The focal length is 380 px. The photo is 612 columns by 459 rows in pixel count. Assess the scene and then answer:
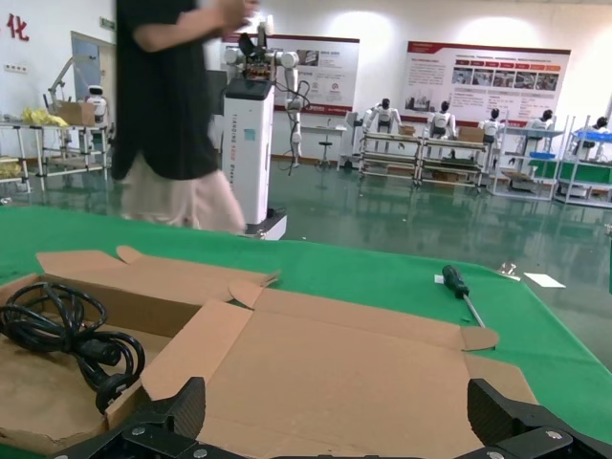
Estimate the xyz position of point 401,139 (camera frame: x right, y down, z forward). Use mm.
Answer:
(1559, -1553, 6273)

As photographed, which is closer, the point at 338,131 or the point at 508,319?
the point at 508,319

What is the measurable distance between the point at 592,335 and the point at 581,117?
5267mm

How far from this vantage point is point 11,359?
389 millimetres

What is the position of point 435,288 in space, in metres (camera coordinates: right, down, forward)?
(0.225, 0.100, 0.661)

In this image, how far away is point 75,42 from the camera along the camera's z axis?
5.185m

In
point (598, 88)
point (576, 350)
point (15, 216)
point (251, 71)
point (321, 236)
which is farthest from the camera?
point (598, 88)

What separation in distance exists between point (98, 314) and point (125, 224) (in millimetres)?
424

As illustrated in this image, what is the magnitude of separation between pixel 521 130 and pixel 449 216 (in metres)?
2.425

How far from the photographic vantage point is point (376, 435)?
0.279m

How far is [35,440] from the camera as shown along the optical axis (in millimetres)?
262

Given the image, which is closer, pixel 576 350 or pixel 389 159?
pixel 576 350

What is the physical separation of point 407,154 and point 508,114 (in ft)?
5.743

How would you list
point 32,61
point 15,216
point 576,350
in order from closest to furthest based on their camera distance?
point 576,350
point 15,216
point 32,61

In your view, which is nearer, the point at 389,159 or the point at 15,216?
the point at 15,216

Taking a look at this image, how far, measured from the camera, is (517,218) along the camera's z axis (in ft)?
15.107

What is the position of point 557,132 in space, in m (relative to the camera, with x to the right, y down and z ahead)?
(3.632, -1.445, 5.387)

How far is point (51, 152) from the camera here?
472.8cm

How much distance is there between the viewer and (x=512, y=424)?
112mm

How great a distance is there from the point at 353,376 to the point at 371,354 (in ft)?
0.133

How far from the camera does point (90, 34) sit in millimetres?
5371

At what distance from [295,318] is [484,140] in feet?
20.818

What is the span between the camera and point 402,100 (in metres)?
6.432
